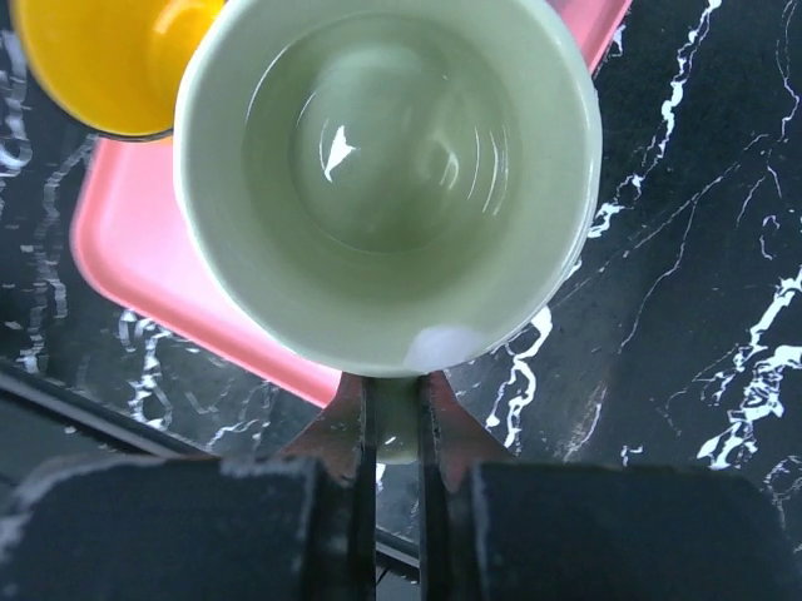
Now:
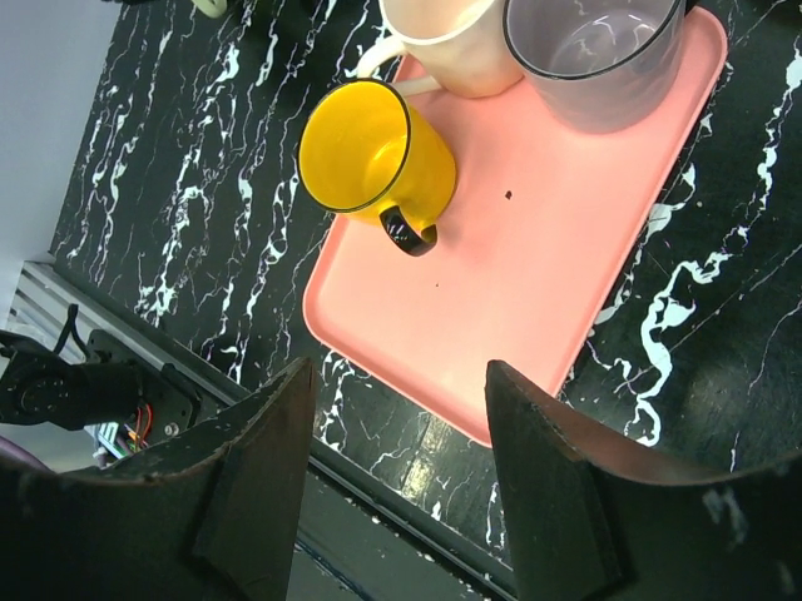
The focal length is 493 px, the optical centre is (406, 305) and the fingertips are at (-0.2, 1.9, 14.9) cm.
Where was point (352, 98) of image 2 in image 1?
out of view
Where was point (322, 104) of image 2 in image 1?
out of view
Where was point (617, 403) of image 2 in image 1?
[493, 365]
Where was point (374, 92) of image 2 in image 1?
out of view
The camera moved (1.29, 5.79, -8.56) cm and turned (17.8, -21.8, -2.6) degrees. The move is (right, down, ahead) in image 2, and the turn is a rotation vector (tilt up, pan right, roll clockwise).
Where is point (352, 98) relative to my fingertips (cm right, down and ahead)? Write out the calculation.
Same point in image 1: out of view, so can't triangulate
Depth by eye ≈ 32.6 cm
Right of the camera = (x - centre x) · depth / focal length = (352 - 406) · 32.6 / 493 = -3.6 cm
Down from the camera = (y - centre y) · depth / focal length = (98 - 305) · 32.6 / 493 = -13.7 cm
Offset = (right, down, depth) - fingertips = (-3.6, -13.7, 32.6) - (-0.2, 1.9, 14.9) = (-3.4, -15.6, 17.7) cm
If I closed now, would that point be between the fingertips? no
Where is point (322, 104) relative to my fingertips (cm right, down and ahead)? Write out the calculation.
Same point in image 1: out of view, so can't triangulate
Depth by eye ≈ 32.6 cm
Right of the camera = (x - centre x) · depth / focal length = (322 - 406) · 32.6 / 493 = -5.6 cm
Down from the camera = (y - centre y) · depth / focal length = (104 - 305) · 32.6 / 493 = -13.3 cm
Offset = (right, down, depth) - fingertips = (-5.6, -13.3, 32.6) - (-0.2, 1.9, 14.9) = (-5.4, -15.2, 17.7) cm
If I closed now, would that point be between the fingertips? no
